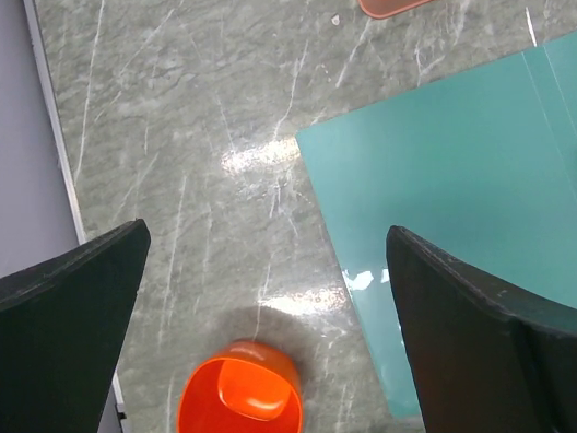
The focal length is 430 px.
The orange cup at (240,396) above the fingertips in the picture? no
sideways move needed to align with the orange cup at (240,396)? 3.8 cm left
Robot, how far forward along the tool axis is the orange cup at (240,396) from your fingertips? approximately 3.0 cm
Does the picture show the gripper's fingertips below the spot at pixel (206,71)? yes
